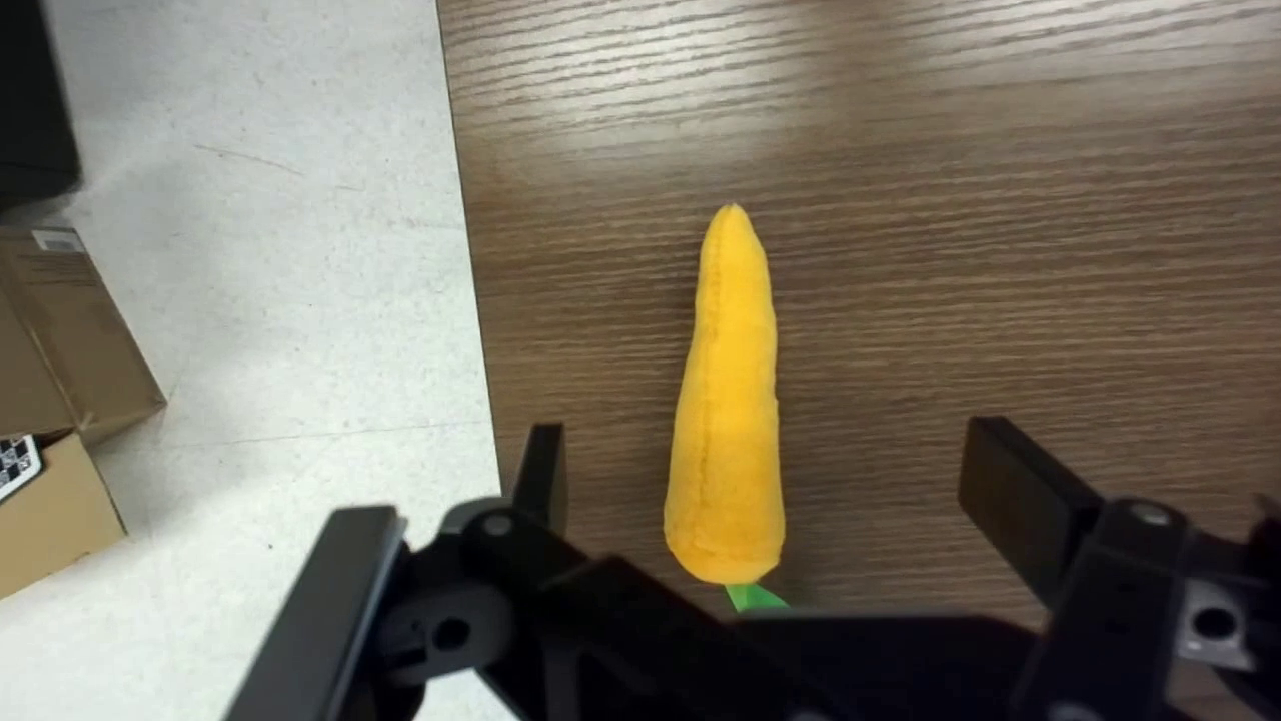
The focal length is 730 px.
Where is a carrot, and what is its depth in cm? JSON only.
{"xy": [725, 421], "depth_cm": 20.1}
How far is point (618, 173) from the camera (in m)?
0.243
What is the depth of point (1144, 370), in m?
0.233
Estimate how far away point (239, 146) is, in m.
0.981
